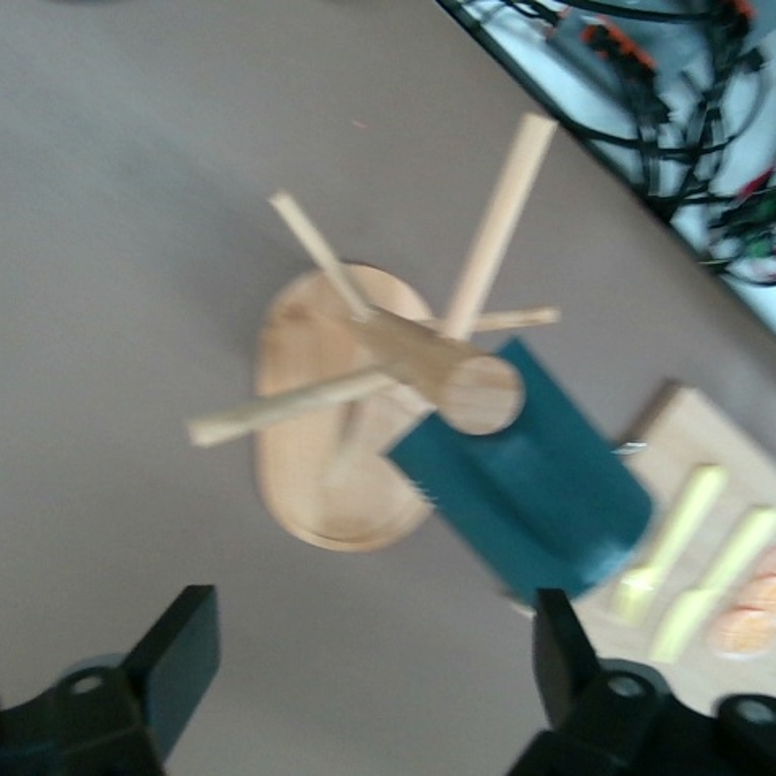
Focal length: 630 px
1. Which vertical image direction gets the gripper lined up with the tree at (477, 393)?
Up
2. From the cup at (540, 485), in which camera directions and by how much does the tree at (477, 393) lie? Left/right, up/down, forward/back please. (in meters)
0.024 m to the left, 0.031 m up, 0.024 m back
